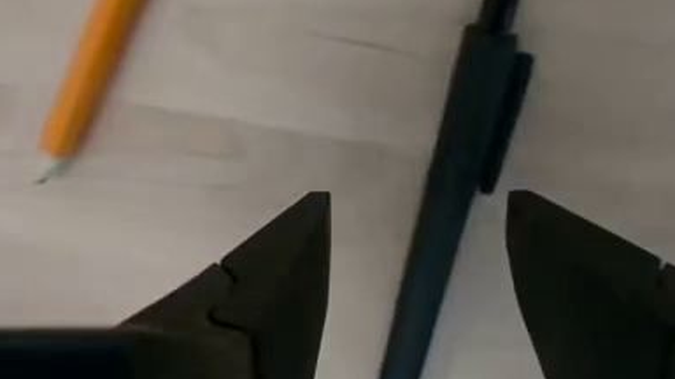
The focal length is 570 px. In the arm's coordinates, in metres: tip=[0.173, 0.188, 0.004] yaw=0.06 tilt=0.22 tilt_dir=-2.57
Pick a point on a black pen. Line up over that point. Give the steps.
Black pen: at (451, 185)
Going straight down, the gripper lands at: (423, 180)
Offset right in the image ≈ 0.006 m
Offset up in the image ≈ 0.001 m
Image right, in the arm's axes = (cos(yaw), sin(yaw)) = (cos(0.06), sin(0.06)) = (0.998, 0.060)
Image up, in the arm's axes = (-sin(yaw), cos(yaw)) = (-0.060, 0.998)
Move = offset right × image right + offset up × image up = 0.006 × (0.998, 0.060) + 0.001 × (-0.060, 0.998) = (0.006, 0.001) m
Target = tip + move = (0.173, 0.188) + (0.006, 0.001) = (0.179, 0.189) m
Distance to move = √(0.006² + 0.001²) = 0.006 m
Lined up before moving (within 0.02 m)? 0.006 < 0.02, so yes
